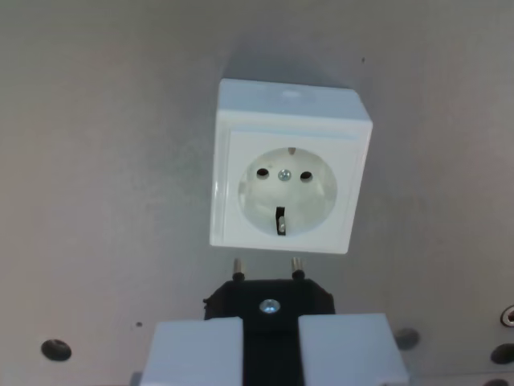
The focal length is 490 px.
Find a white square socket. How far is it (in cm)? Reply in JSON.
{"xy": [291, 145], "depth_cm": 18.4}
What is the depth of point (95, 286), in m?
0.275
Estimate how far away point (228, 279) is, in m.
0.274
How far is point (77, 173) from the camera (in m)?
0.244
